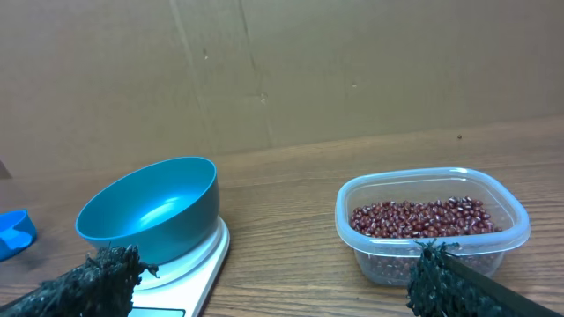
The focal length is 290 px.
Question: When you look at this photo, can you tell me which of the two, the cardboard wall at (308, 71) or the blue bowl at (150, 211), is positioned farther away from the camera that took it?
Answer: Of the pair the cardboard wall at (308, 71) and the blue bowl at (150, 211), the one farther out is the cardboard wall.

Question: Tell me how far into the scene the point at (424, 52) sits, measured from the camera. Measure in millimetres.
Answer: From the lens, the point at (424, 52) is about 518mm away.

Question: What distance separates the cardboard wall at (308, 71) from the point at (424, 52) in millimetres?
Answer: distance from the cardboard wall at (308, 71) to the point at (424, 52) is roughly 213mm

Question: What's the depth of the white scale at (189, 273) in this frame in millimetres?
Answer: Measured from the camera, the white scale at (189, 273) is 318mm away.

Question: The point at (451, 107) and the white scale at (189, 273): distance in millimetres?
Answer: The point at (451, 107) and the white scale at (189, 273) are 543mm apart.

Question: If you stretched a string from the point at (144, 172) straight to the blue bowl at (150, 211), how long would it be in millimetres?
Answer: The 3D distance between the point at (144, 172) and the blue bowl at (150, 211) comes to 57mm.

Question: what depth is the point at (137, 106) at
Measure in millimetres.
Answer: Relative to the camera, the point at (137, 106) sits at a depth of 670mm.

